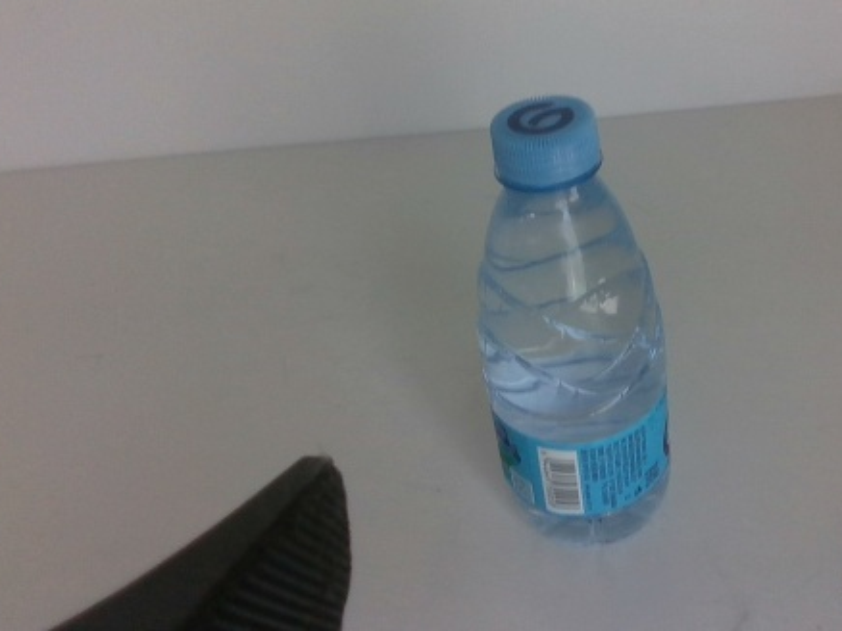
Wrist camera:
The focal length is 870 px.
1. distance camera the bottle
Tell me briefly.
The bottle lies at roughly 10.4 inches from the camera.
2. What does the bottle measure across? Tell me briefly.
The bottle is roughly 2.4 inches across.
